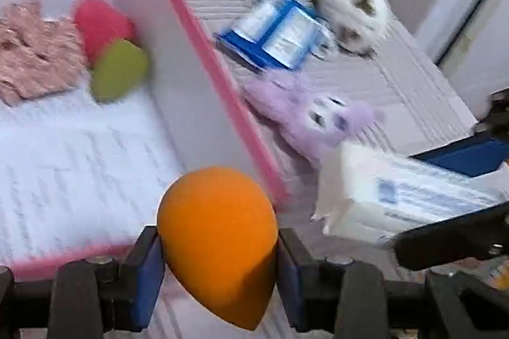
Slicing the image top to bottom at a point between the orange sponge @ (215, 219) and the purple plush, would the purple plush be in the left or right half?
right
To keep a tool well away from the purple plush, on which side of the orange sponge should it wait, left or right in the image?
left
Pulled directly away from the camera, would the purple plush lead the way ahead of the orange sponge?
yes
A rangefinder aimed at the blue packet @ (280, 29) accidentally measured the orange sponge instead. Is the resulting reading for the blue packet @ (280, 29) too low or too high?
too low
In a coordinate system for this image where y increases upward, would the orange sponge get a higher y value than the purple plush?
no
